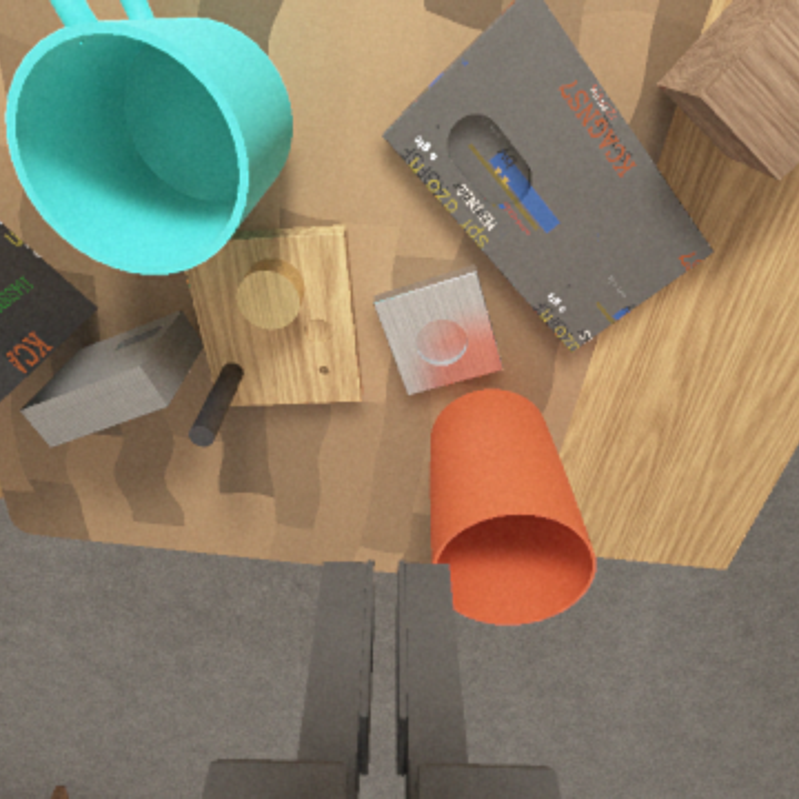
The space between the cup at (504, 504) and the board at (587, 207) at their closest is 4.0 centimeters.
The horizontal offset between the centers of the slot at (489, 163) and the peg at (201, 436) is 17.5 centimeters.
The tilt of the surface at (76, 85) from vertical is 0 deg.
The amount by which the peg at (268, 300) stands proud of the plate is 1.8 centimeters.
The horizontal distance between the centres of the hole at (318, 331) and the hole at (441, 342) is 6.7 centimeters.
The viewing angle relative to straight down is 32 deg.
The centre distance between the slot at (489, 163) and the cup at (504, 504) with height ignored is 16.6 centimeters.
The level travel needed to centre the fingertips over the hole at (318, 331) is 6.3 centimeters.
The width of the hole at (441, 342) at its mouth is 2.8 centimeters.
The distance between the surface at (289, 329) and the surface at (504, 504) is 14.6 centimeters.
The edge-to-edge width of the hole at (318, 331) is 1.5 centimeters.
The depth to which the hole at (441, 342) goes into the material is 0.5 centimeters.
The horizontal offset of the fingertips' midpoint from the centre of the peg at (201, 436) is 11.8 centimeters.
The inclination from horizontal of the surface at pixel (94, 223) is 90 deg.
